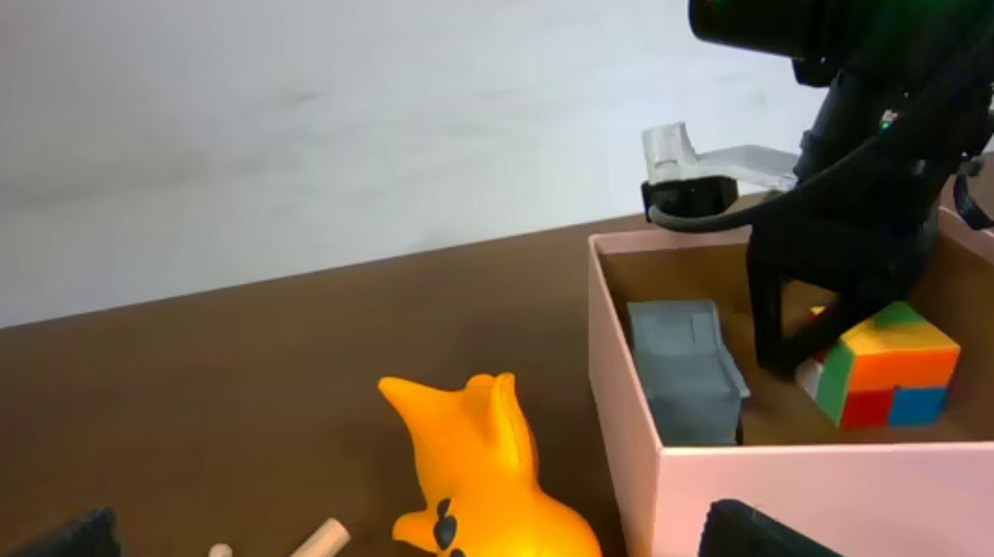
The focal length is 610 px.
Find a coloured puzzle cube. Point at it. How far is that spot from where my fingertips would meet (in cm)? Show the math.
Where the fingertips would meet: pixel (413, 536), depth ~ 9.5 cm
Coloured puzzle cube: pixel (874, 383), depth ~ 30.1 cm
Forward = object depth - fingertip depth = 30.1 - 9.5 = 20.6 cm
Right of the fingertips ~ 23.0 cm
Down from the fingertips ~ -0.3 cm
Total distance = sqrt(forward**2 + right**2 + down**2) = sqrt(20.6**2 + 23.0**2 + (-0.3)**2) = 30.9 cm
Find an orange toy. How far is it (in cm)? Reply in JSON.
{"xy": [511, 543], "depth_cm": 22.3}
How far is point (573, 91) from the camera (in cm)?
57.3
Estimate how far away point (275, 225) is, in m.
0.60
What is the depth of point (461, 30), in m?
0.54
